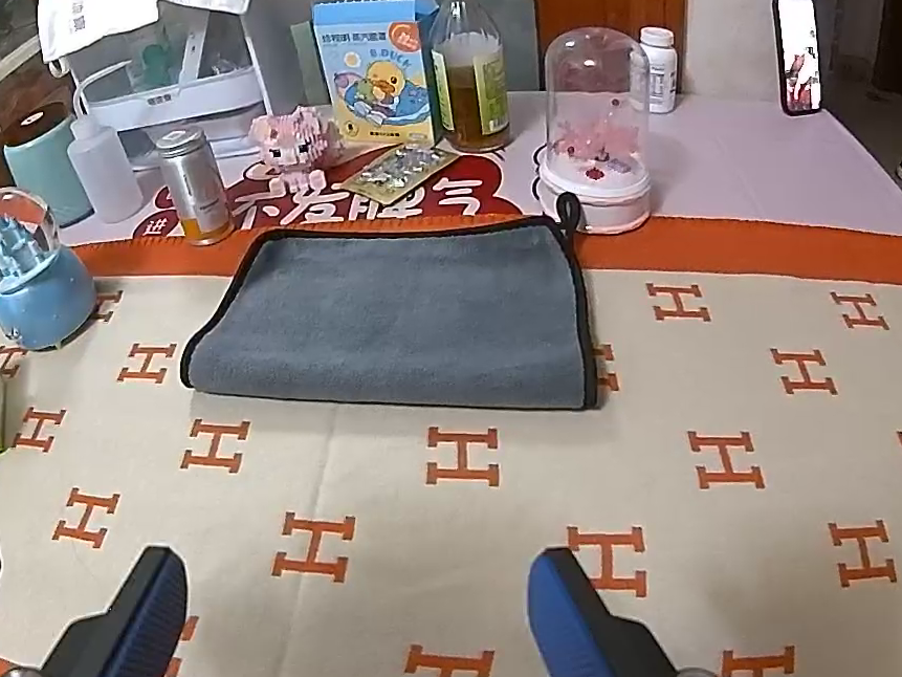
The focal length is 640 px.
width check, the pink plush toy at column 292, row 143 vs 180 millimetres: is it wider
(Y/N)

N

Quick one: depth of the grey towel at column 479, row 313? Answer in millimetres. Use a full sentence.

From the viewpoint of this photo, the grey towel at column 479, row 313 is 465 millimetres away.

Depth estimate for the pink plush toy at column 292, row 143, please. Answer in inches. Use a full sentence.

Measured from the camera, the pink plush toy at column 292, row 143 is 24.4 inches away.

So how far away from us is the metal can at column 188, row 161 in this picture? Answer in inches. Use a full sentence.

Along the camera's viewing axis, the metal can at column 188, row 161 is 21.9 inches out.

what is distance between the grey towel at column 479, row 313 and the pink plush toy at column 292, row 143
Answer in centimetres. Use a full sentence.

The estimated distance from the pink plush toy at column 292, row 143 to the grey towel at column 479, row 313 is 29.4 centimetres.

